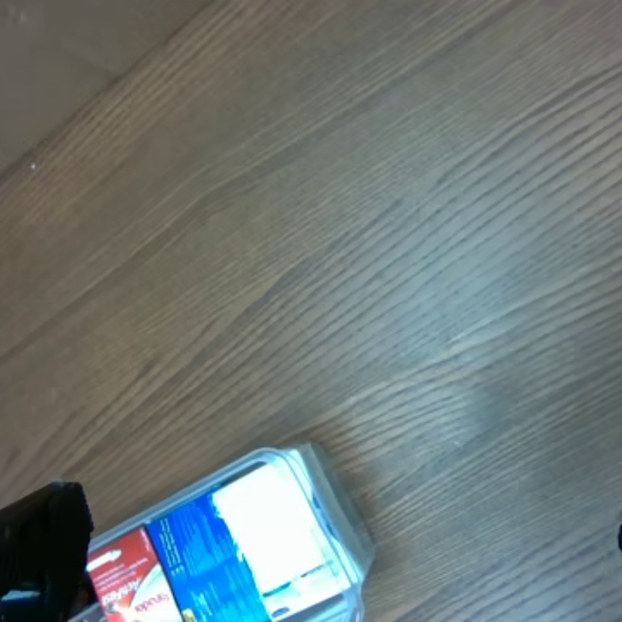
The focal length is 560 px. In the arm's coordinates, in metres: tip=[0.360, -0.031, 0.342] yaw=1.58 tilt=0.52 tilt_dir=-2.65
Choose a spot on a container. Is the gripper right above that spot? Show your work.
Container: at (251, 550)
Going straight down, the gripper lands at: (466, 365)
Gap right in the image ≈ -0.160 m
Gap up in the image ≈ -0.144 m
Image right, in the arm's axes = (cos(yaw), sin(yaw)) = (cos(1.58), sin(1.58)) = (-0.009, 1.000)
Image up, in the arm's axes = (-sin(yaw), cos(yaw)) = (-1.000, -0.009)
Move = gap right × image right + gap up × image up = -0.160 × (-0.009, 1.000) + (-0.144) × (-1.000, -0.009) = (0.145, -0.159) m
New position = tip + move = (0.360, -0.031) + (0.145, -0.159) = (0.505, -0.190) m
Length of the move = √(0.145² + (-0.159)²) = 0.215 m
Lined up (within 0.02 m)? 0.215 ≥ 0.02, so no
